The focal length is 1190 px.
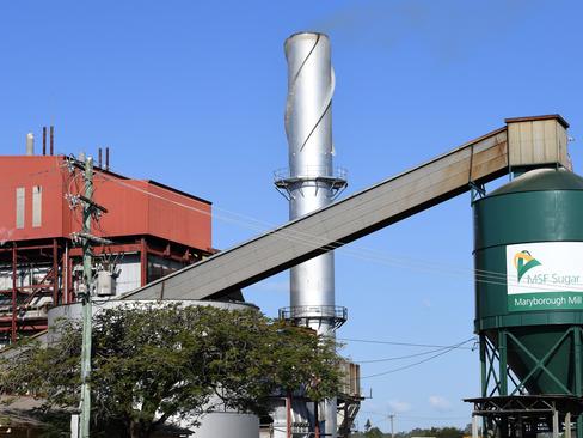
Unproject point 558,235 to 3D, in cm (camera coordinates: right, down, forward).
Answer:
(1004, 61, 4450)

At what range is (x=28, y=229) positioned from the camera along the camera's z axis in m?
71.8

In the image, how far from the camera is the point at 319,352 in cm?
4087

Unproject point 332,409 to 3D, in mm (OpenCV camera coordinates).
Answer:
(2382, 11014, 68544)

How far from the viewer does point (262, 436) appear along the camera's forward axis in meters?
65.8

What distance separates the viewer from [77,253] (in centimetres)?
7193

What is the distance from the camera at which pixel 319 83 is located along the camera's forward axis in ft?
229

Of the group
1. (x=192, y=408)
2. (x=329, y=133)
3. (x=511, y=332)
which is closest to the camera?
(x=192, y=408)

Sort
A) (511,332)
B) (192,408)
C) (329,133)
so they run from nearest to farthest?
(192,408)
(511,332)
(329,133)

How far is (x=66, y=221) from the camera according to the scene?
234ft

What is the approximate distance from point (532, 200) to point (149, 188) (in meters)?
32.9

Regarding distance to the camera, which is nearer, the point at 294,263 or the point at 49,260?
the point at 294,263

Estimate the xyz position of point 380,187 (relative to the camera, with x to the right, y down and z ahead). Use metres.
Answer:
(3.74, -1.33, 49.78)

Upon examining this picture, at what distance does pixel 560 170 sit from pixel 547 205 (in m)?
2.94

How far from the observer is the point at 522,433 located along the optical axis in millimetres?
45827

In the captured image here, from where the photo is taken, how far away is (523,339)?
4458cm

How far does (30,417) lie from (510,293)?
18153mm

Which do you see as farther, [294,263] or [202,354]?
[294,263]

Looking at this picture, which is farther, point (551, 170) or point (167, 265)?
point (167, 265)

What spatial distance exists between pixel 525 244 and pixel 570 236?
1.71 meters

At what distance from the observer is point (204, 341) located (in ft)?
125

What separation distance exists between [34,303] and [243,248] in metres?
25.6

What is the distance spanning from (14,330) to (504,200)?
116 feet
